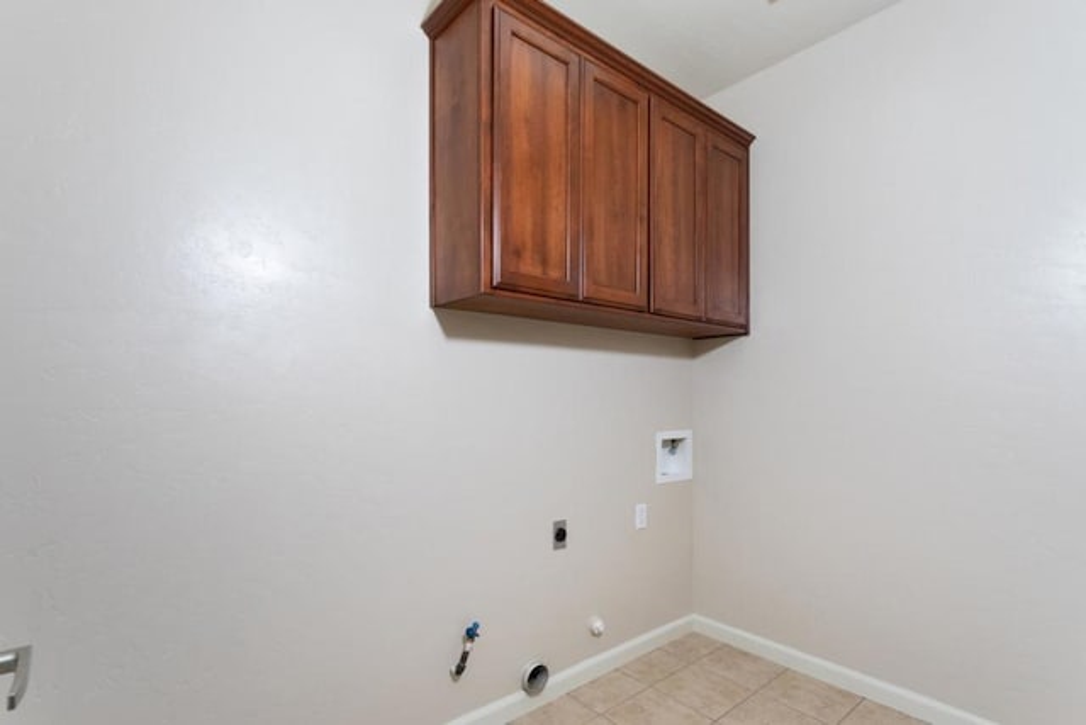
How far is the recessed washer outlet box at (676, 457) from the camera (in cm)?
277.9
